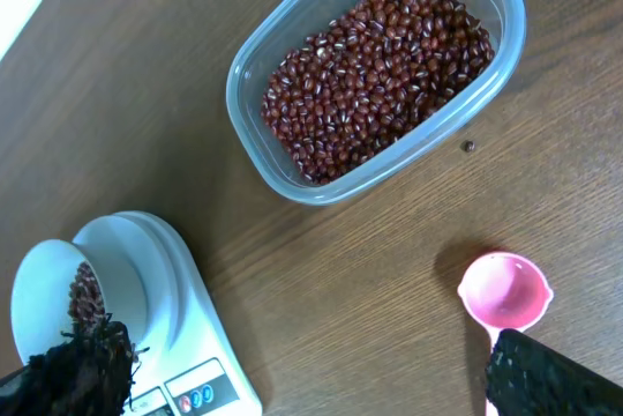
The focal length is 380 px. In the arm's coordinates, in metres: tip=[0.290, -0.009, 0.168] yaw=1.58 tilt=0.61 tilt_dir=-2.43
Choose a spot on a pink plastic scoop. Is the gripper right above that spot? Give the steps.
Pink plastic scoop: pixel (504, 289)
Spot straight below the gripper: (423, 265)
Error right in the picture ≈ 0.050 m
Error up in the picture ≈ -0.009 m
Picture right, in the arm's axes = (cos(yaw), sin(yaw)) = (cos(1.58), sin(1.58)) = (-0.009, 1.000)
Picture up, in the arm's axes = (-sin(yaw), cos(yaw)) = (-1.000, -0.009)
Move = error right × picture right + error up × picture up = 0.050 × (-0.009, 1.000) + (-0.009) × (-1.000, -0.009) = (0.009, 0.050) m
Goal = tip + move = (0.290, -0.009) + (0.009, 0.050) = (0.299, 0.041) m
Distance to move = √(0.009² + 0.050²) = 0.051 m
Lined up (within 0.02 m)? 0.051 ≥ 0.02, so no
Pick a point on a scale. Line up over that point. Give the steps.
Scale: pixel (192, 383)
Spot straight below the gripper: (423, 265)
Error right in the picture ≈ -0.186 m
Error up in the picture ≈ -0.107 m
Picture right, in the arm's axes = (cos(yaw), sin(yaw)) = (cos(1.58), sin(1.58)) = (-0.009, 1.000)
Picture up, in the arm's axes = (-sin(yaw), cos(yaw)) = (-1.000, -0.009)
Move = error right × picture right + error up × picture up = -0.186 × (-0.009, 1.000) + (-0.107) × (-1.000, -0.009) = (0.109, -0.185) m
Goal = tip + move = (0.290, -0.009) + (0.109, -0.185) = (0.399, -0.194) m
Distance to move = √(0.109² + (-0.185)²) = 0.215 m
Lined up before moving (within 0.02 m)? 0.215 ≥ 0.02, so no
